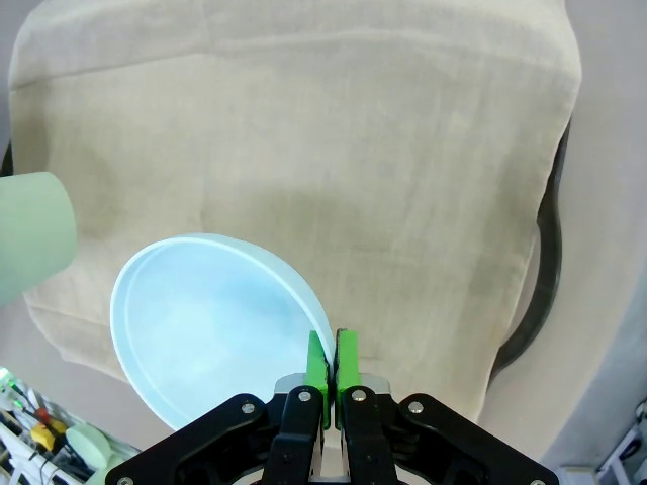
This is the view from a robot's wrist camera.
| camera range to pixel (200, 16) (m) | 0.177 |
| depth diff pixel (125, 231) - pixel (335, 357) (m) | 0.115 |
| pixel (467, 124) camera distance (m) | 0.180 |
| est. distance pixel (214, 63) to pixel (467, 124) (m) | 0.150 |
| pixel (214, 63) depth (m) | 0.194 |
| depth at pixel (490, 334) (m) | 0.214 |
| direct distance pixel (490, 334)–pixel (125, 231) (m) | 0.264 |
